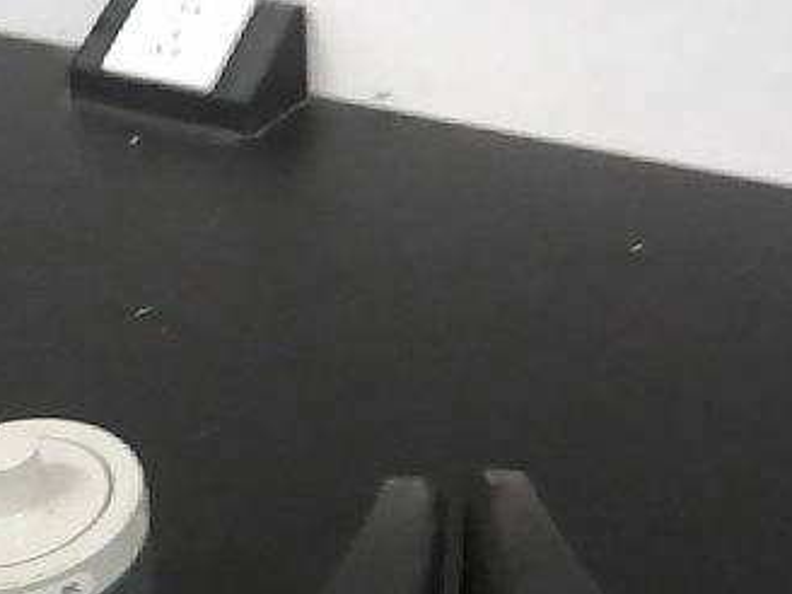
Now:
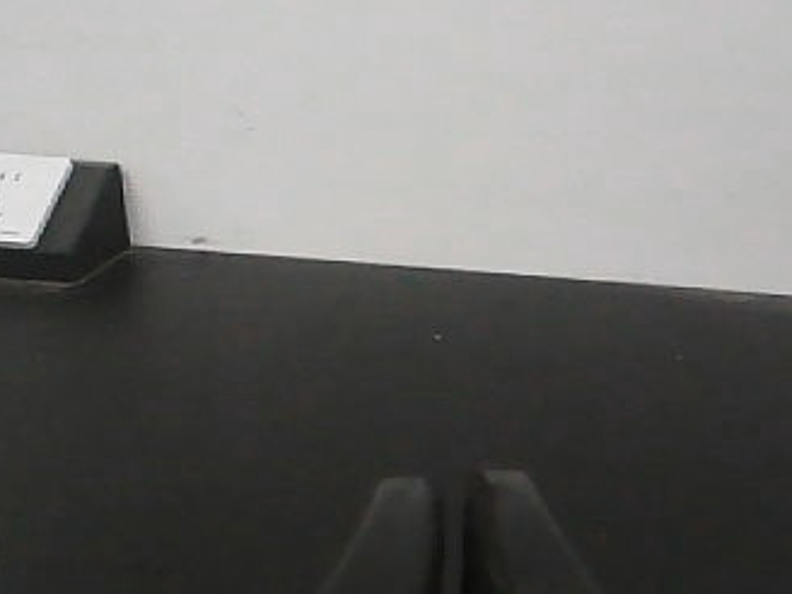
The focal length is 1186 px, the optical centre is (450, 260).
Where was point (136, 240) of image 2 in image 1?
[315, 89]
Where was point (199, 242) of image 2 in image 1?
[381, 98]
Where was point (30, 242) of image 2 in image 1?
[207, 86]
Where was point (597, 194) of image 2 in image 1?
out of view
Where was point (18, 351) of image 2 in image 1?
[188, 214]
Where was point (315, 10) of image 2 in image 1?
out of view
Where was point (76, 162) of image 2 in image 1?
out of view
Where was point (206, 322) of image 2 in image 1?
[385, 200]
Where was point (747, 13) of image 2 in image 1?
out of view
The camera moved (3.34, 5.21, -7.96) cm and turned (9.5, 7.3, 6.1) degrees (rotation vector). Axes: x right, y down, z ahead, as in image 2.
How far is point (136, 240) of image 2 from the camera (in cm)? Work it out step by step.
Match in image 1: (315, 89)
Lens distortion: small
Without the rotation = (315, 89) rotated by (-9.5, -7.3, -6.1) degrees = (153, 309)
Shift in y = 309 − 240 = 69 px
Pixels from centre = 309 − 260 = 49 px
Depth = (focal length × move down − pixels from centre × move ahead) ÷ shift = (1186 × 5.21 − 49 × (-7.96)) ÷ 69 = (6179.06 − (-390.04)) ÷ 69 = 6569.1 ÷ 69 = 95.2 cm
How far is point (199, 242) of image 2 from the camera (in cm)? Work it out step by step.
Match in image 1: (381, 98)
Lens distortion: small
Without the rotation = (381, 98) rotated by (-9.5, -7.3, -6.1) degrees = (222, 311)
Shift in y = 311 − 242 = 69 px
Pixels from centre = 311 − 260 = 51 px
Depth = (focal length × move down − pixels from centre × move ahead) ÷ shift = (1186 × 5.21 − 51 × (-7.96)) ÷ 69 = (6179.06 − (-405.96)) ÷ 69 = 6585.02 ÷ 69 = 95.4 cm
